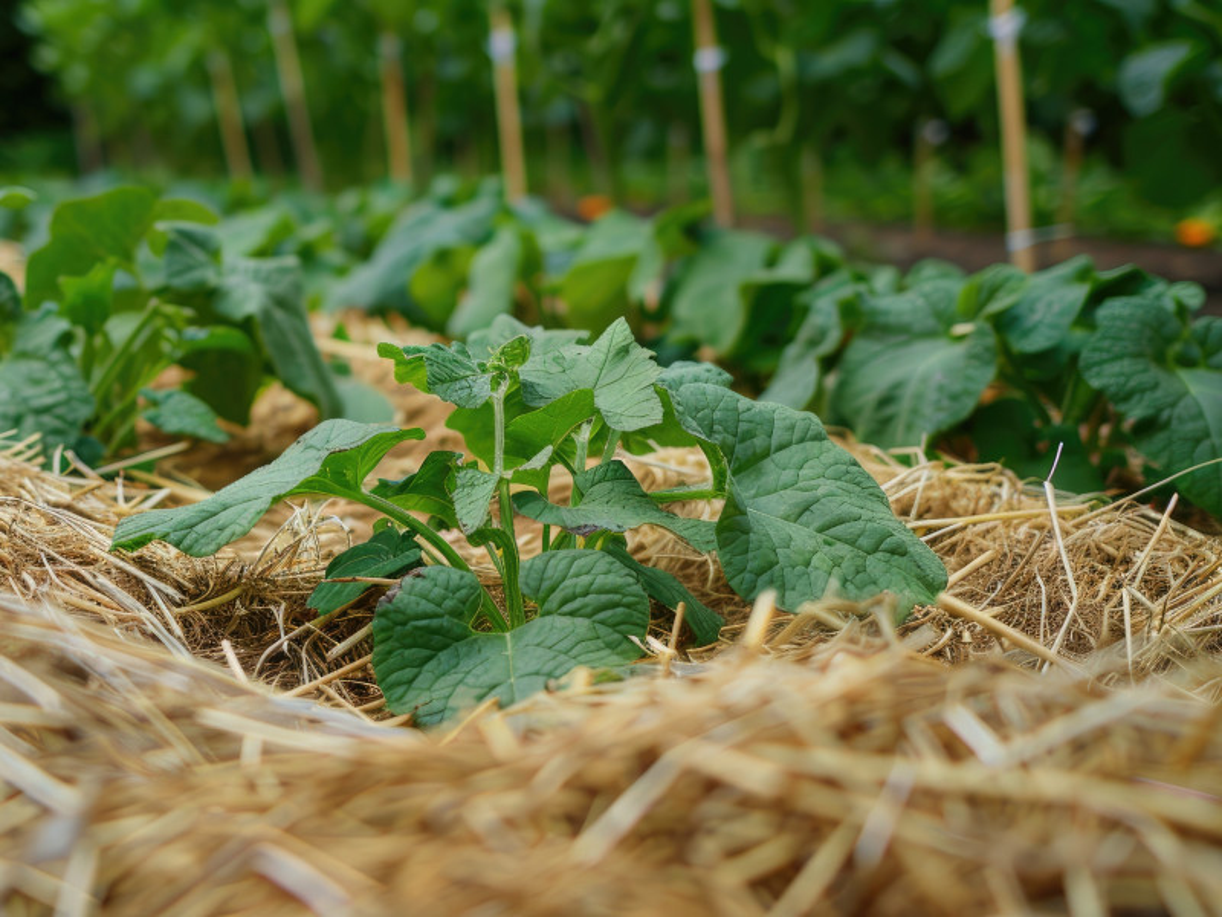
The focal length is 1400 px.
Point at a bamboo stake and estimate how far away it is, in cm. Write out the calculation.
Position in the image: (507, 103)
Edges: (500, 6), (517, 199)
Apparent size = √((517 − 500)² + (199 − 6)²) = 194 px
Physical size ≈ 58.9 cm
Depth = focal length × physical size / apparent size = 1400 × 58.9 / 194 = 425.1 cm
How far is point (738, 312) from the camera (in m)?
2.83
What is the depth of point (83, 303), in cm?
248.4
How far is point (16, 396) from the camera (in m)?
2.34
